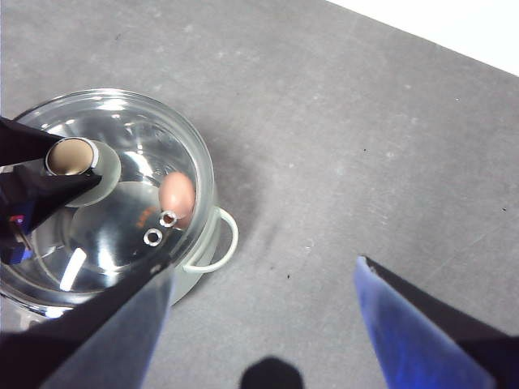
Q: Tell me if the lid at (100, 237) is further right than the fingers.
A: no
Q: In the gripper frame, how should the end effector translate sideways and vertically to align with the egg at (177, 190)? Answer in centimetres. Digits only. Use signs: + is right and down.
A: [-10.4, 8.0]
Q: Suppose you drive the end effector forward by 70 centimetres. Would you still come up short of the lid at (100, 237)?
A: no
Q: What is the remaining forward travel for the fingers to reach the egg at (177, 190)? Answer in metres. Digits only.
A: 0.288
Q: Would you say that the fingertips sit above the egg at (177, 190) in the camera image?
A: no
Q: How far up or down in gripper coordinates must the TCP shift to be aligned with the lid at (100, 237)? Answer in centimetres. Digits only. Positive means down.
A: 14.0
